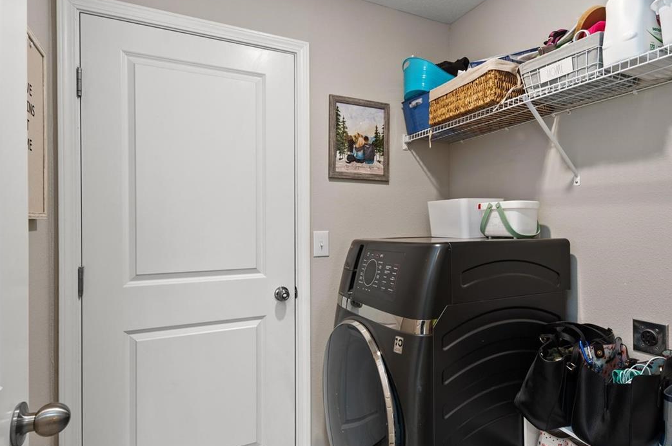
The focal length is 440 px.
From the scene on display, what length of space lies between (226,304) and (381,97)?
1.31 meters

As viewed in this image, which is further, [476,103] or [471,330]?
[476,103]

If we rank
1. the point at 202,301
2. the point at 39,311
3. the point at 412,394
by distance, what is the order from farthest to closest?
the point at 202,301
the point at 39,311
the point at 412,394

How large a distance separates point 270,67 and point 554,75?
4.18 ft

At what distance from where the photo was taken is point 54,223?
178 centimetres

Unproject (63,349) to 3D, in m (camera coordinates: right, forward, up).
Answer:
(-1.02, 1.79, -0.48)

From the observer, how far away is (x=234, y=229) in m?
2.04

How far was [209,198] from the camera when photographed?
200 cm

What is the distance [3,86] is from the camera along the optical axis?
63 centimetres

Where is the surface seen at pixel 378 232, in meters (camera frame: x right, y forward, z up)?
(0.24, 2.31, -0.05)

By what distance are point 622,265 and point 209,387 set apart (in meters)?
1.77

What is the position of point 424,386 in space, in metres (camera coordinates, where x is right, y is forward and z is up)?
(0.28, 1.31, -0.50)

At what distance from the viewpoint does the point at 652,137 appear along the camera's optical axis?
4.58 feet

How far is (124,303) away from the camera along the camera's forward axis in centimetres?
188

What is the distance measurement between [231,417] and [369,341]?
899 mm

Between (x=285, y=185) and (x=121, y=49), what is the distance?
852 millimetres

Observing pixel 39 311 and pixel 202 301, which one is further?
pixel 202 301

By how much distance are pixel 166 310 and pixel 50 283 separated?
0.41m

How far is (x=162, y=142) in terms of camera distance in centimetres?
193

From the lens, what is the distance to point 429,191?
2.45m

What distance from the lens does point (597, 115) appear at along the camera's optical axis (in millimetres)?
1584

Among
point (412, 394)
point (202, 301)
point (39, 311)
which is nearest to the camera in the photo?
point (412, 394)

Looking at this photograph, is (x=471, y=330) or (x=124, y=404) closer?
(x=471, y=330)
